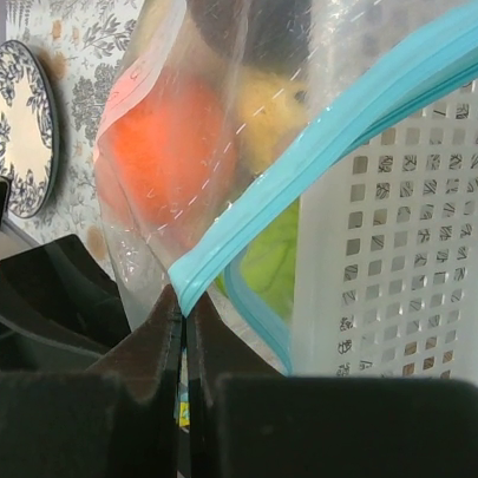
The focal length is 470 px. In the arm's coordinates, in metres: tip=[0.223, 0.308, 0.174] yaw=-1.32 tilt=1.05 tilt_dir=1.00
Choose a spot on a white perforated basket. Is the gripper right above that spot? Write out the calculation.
White perforated basket: at (432, 240)
Going straight down, the gripper lands at: (289, 269)
Error right in the picture ≈ 0.028 m
Error up in the picture ≈ 0.008 m
Picture right, in the arm's axes = (cos(yaw), sin(yaw)) = (cos(-1.32), sin(-1.32)) = (0.248, -0.969)
Picture up, in the arm's axes = (-sin(yaw), cos(yaw)) = (0.969, 0.248)
Move = error right * picture right + error up * picture up = 0.028 * (0.248, -0.969) + 0.008 * (0.969, 0.248) = (0.015, -0.025) m
Goal = tip + move = (0.223, 0.308) + (0.015, -0.025) = (0.238, 0.283) m
Distance to move = sqrt(0.015^2 + (-0.025)^2) = 0.029 m
Lined up (within 0.02 m)? 0.029 >= 0.02, so no
